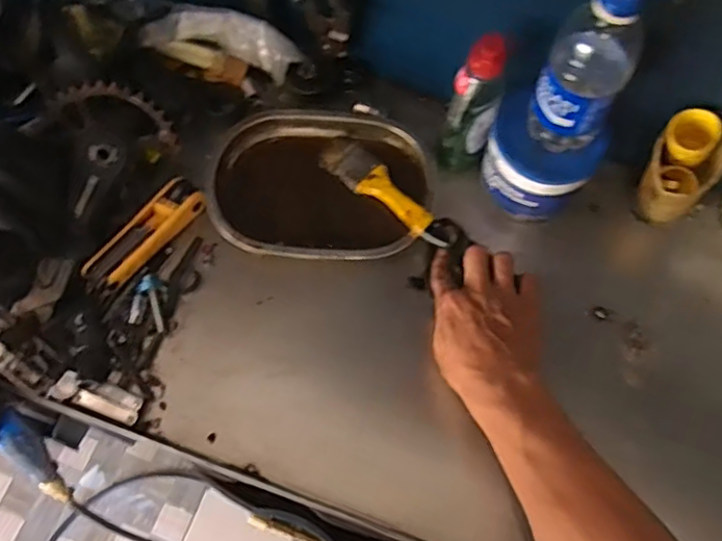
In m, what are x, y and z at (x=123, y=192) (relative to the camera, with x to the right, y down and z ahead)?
(-0.237, -0.077, 0.648)

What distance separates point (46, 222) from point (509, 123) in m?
0.416

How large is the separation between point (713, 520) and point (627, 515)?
0.317 m

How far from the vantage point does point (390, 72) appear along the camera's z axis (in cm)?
65.6

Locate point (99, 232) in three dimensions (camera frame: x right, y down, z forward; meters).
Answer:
(-0.249, -0.036, 0.617)

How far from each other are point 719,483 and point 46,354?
25.35 inches

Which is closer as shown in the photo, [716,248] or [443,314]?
[443,314]

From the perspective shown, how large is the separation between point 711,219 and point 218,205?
0.493 meters

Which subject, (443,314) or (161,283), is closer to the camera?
(443,314)

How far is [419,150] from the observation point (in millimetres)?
643

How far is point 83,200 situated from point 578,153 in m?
0.452

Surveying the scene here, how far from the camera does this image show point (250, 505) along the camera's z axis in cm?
79.4

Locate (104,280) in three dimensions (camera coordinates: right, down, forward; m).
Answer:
(-0.238, 0.009, 0.602)

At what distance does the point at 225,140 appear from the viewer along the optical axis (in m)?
0.646

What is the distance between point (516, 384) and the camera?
1.534ft

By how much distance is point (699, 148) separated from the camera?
54.8cm

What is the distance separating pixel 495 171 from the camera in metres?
0.600

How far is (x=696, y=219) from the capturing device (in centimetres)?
63.7

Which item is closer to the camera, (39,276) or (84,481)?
(39,276)

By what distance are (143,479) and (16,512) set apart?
0.848ft

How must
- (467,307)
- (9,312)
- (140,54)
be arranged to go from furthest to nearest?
(140,54) → (9,312) → (467,307)

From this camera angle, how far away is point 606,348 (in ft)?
1.963

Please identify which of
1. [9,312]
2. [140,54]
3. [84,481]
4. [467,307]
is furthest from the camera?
[84,481]
